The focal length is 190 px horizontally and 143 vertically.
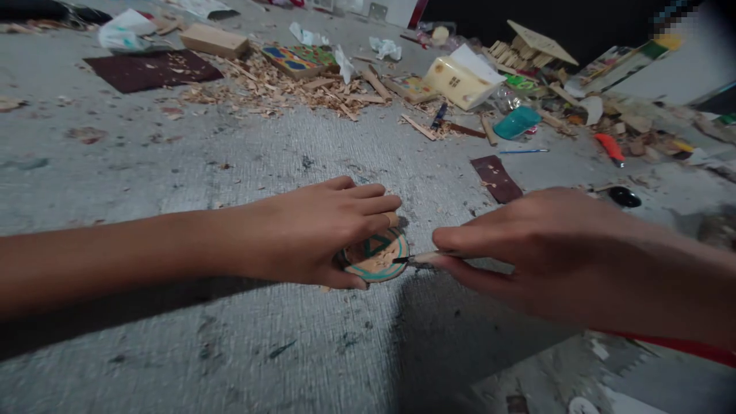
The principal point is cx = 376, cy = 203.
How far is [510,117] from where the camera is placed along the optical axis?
383mm

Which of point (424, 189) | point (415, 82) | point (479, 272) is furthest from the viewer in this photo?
point (415, 82)

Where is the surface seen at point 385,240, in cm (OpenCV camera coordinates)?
(0.9, 5.1, 19.5)

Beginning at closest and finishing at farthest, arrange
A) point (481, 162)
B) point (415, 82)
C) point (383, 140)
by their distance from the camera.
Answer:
point (383, 140)
point (481, 162)
point (415, 82)

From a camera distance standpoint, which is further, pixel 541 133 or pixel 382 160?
pixel 541 133

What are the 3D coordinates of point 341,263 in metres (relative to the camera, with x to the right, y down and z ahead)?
(-0.033, 0.073, 0.173)

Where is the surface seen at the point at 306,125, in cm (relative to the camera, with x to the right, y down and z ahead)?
(-10.1, -15.0, 26.7)

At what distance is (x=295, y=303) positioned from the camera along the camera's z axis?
162 mm

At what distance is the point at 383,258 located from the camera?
18.8 centimetres

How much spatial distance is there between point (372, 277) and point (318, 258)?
7.4 centimetres

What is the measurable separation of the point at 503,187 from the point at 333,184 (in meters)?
0.285

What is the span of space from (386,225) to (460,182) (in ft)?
0.667

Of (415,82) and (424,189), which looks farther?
(415,82)

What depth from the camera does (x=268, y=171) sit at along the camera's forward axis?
0.216 meters

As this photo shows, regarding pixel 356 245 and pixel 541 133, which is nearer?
pixel 356 245

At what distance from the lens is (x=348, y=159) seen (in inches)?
10.07

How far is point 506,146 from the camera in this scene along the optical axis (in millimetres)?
391

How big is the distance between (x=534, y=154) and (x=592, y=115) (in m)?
0.393

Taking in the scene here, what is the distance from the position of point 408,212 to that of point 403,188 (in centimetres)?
4.6

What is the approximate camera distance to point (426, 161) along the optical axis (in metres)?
0.299

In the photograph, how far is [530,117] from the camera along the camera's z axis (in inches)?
14.24

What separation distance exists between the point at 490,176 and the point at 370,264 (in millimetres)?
280

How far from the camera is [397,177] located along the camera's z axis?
26.5cm
